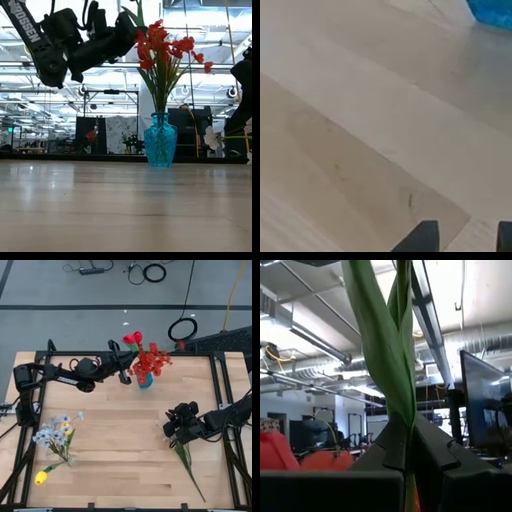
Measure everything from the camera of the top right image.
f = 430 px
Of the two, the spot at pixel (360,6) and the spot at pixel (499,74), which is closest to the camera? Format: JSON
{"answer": "spot at pixel (499,74)"}
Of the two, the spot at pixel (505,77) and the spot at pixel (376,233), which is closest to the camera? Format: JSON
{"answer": "spot at pixel (376,233)"}
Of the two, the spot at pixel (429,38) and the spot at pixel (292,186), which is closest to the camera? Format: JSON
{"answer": "spot at pixel (292,186)"}
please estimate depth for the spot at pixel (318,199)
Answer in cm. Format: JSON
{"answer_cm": 20.8}
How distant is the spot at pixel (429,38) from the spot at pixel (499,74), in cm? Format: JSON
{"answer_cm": 5.4}
